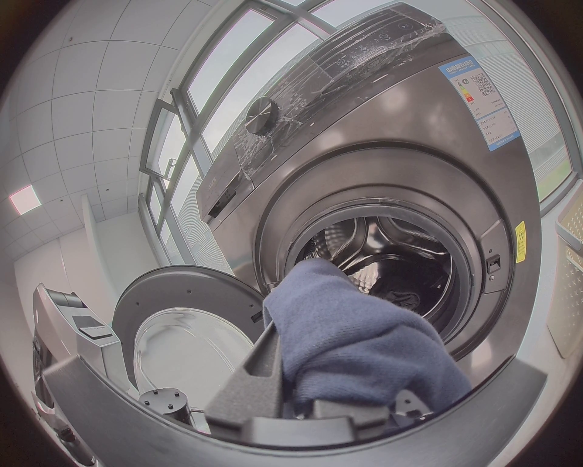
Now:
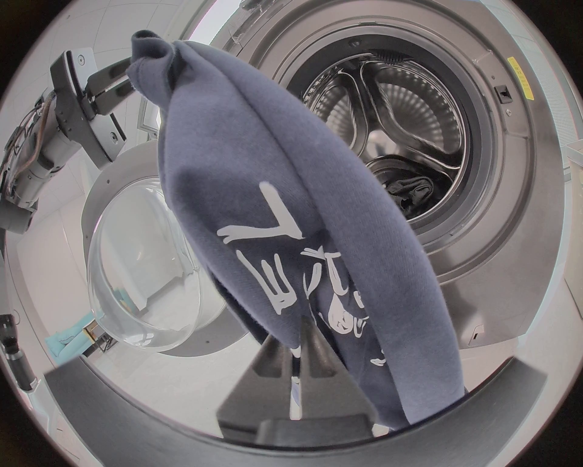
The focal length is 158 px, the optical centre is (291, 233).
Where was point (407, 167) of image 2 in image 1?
[401, 258]
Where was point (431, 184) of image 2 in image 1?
[418, 299]
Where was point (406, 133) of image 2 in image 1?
[401, 230]
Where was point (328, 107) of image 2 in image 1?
hidden
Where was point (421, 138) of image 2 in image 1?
[414, 233]
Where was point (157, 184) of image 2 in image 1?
[191, 317]
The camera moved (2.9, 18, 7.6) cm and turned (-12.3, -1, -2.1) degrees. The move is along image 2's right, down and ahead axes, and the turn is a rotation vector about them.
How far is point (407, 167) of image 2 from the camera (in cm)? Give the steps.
Match in image 1: (401, 258)
Lens distortion: too large to triangulate
Estimated depth: about 35.4 cm
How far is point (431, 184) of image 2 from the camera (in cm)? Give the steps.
Match in image 1: (418, 299)
Lens distortion: too large to triangulate
Estimated depth: about 21.1 cm
